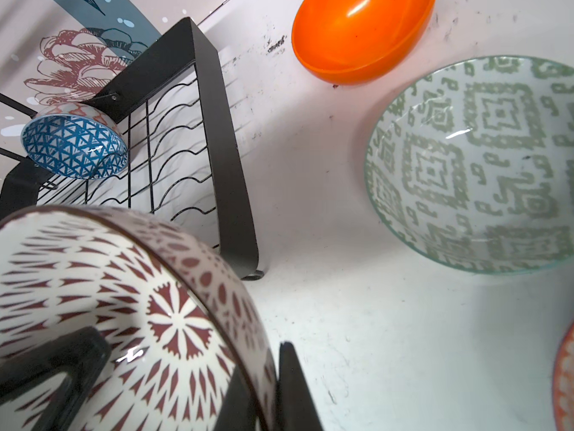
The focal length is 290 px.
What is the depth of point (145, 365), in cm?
12.9
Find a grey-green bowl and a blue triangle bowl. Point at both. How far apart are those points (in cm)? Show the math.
Grey-green bowl: pixel (502, 162), depth ~ 18.8 cm
Blue triangle bowl: pixel (74, 150), depth ~ 40.2 cm
Gap across the image ~ 42.7 cm
Depth gap = 40.2 - 18.8 = 21.4 cm
Straight-line distance = sqrt(gap across the image**2 + depth gap**2) = sqrt(42.7**2 + 21.4**2) = 47.8 cm
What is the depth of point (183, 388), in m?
0.124
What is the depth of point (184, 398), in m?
0.122
